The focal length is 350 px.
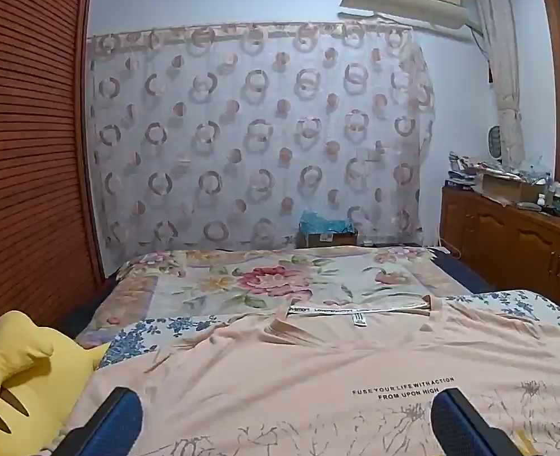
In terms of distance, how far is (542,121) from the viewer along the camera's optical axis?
165.7cm

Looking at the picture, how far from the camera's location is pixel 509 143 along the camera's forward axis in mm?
1875

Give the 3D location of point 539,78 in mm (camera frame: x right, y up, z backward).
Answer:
(1616, 1057, -1601)

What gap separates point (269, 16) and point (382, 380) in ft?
7.408

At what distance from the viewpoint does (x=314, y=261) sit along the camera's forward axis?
1.468m

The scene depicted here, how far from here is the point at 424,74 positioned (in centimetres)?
208.2

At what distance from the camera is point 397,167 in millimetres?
2200

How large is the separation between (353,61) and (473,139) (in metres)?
1.056

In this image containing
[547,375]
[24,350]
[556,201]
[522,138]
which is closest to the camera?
[547,375]

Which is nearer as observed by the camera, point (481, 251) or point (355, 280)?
point (355, 280)

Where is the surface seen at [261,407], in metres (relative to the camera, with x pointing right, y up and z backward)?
(-0.017, -0.154, -0.270)

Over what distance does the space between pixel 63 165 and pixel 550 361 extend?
4.391ft

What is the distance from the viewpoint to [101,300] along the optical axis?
105.6 centimetres

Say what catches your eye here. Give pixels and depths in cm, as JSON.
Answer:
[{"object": "yellow plush toy", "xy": [4, 396], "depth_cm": 36.6}, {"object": "wooden cabinet", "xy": [544, 249], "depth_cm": 130.6}, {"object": "bed", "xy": [291, 277], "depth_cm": 130.6}, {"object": "peach T-shirt", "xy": [291, 424], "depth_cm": 25.0}]

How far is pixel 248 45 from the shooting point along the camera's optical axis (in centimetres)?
197.9

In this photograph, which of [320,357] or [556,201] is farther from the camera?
[556,201]

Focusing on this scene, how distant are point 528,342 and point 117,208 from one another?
89.59 inches

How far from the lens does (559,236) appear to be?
1.219 m
